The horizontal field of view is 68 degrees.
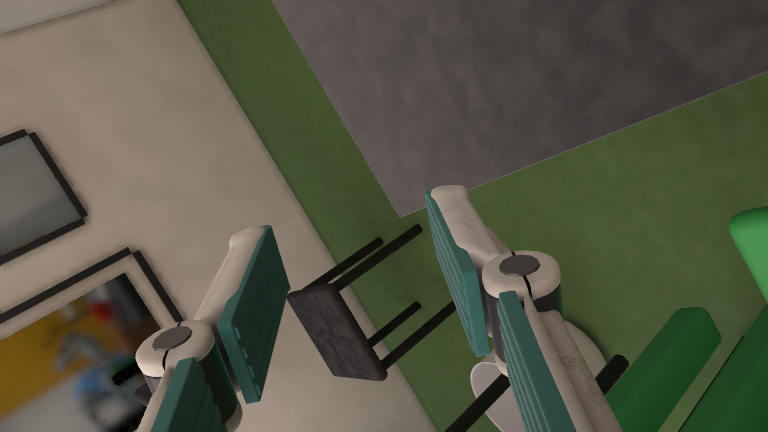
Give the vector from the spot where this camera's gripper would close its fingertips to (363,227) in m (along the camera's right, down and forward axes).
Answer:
(-0.091, 0.041, 2.606)

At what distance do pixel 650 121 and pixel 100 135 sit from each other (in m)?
2.429

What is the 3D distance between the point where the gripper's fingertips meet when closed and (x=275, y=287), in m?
0.025

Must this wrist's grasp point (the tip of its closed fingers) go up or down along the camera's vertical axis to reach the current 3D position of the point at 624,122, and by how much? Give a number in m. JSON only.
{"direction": "up", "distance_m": 0.112}

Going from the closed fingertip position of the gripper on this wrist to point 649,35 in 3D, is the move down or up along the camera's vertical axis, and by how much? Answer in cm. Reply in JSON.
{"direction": "up", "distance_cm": 18.2}

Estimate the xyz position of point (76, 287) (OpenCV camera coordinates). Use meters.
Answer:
(-1.385, 0.322, 2.573)

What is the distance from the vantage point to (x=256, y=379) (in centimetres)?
14.1

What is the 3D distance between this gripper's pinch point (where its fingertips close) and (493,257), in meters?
0.051

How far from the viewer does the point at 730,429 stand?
464 millimetres

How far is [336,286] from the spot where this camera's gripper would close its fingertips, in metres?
2.020

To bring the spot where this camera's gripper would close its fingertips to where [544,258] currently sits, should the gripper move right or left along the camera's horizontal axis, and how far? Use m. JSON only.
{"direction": "right", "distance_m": 0.044}

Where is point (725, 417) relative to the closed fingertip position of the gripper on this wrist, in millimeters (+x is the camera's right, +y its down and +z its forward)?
(290, 151, 300)

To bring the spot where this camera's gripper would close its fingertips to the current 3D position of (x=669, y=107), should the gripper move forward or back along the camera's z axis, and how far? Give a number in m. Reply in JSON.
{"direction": "forward", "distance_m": 0.376}

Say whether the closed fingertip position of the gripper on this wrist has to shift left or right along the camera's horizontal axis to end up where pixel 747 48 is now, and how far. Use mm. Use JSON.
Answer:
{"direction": "right", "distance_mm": 311}

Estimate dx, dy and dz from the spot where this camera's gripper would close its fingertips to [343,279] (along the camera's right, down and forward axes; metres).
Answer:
(-0.147, 0.229, 2.019)

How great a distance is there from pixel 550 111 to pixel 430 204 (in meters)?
0.521

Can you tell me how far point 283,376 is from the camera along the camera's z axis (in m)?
2.940

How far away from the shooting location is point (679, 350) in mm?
606

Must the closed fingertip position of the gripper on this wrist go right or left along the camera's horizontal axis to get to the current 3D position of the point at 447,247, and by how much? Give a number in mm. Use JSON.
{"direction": "right", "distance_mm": 25}

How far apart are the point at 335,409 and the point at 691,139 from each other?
228.6cm
